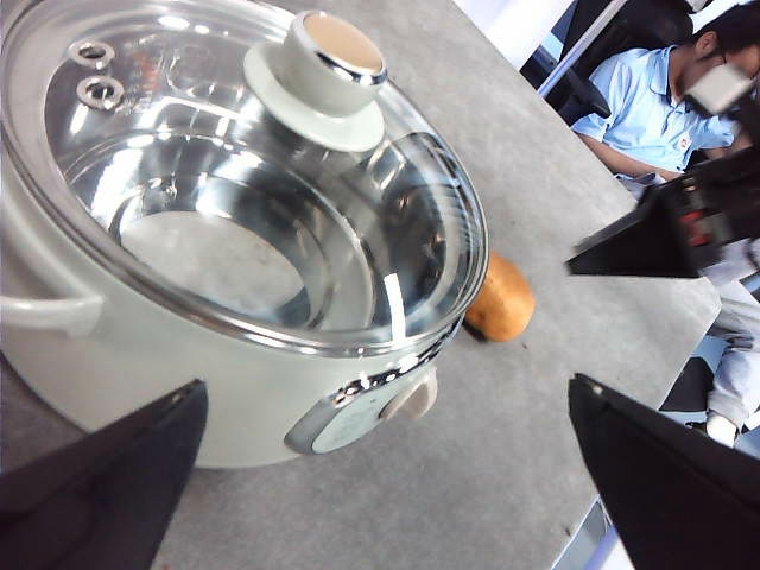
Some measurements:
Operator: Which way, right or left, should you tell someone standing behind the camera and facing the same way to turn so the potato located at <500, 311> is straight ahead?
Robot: right
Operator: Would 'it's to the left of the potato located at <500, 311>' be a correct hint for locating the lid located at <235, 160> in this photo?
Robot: yes
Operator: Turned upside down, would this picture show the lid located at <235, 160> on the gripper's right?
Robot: yes
